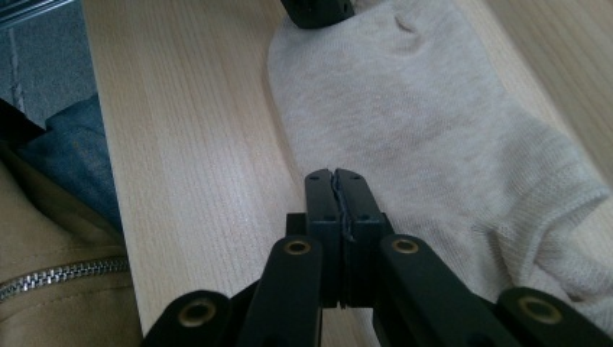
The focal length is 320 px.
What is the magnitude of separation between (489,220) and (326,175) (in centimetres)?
6.2

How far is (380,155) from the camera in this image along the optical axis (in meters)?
0.12

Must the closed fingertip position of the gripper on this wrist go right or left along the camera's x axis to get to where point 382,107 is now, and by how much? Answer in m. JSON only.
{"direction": "right", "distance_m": 0.021}

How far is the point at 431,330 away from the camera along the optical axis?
4.3 cm

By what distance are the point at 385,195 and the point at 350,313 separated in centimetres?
4.1

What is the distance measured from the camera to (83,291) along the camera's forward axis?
14.7 cm

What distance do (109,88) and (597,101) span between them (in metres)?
0.20

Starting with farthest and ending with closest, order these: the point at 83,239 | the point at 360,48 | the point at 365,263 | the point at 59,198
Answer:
the point at 59,198
the point at 83,239
the point at 360,48
the point at 365,263

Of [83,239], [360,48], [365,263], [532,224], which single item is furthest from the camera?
[83,239]

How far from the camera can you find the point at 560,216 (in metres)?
0.10

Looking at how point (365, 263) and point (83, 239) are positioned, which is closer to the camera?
point (365, 263)

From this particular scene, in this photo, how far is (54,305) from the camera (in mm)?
138

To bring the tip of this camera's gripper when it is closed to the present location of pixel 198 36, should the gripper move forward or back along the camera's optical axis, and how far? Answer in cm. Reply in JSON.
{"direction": "forward", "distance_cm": 2.8}

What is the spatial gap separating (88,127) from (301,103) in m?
0.19

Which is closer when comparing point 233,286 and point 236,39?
point 233,286

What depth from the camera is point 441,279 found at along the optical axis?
5.1 centimetres

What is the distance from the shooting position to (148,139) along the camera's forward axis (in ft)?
0.43

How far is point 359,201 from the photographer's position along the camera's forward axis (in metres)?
0.07

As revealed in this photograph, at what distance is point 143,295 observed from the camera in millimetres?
114

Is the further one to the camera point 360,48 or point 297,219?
point 360,48

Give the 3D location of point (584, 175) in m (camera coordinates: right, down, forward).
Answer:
(0.094, 0.001, 0.105)

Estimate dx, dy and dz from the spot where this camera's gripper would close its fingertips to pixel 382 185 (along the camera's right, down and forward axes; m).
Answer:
(0.019, -0.002, 0.001)

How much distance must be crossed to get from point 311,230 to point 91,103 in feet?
0.88

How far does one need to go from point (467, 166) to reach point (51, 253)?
7.44 inches

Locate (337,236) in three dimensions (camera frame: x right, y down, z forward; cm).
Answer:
(0.6, 1.3, 6.2)

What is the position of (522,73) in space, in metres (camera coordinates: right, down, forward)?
(0.082, -0.038, 0.118)

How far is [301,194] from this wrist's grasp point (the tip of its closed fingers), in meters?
0.01
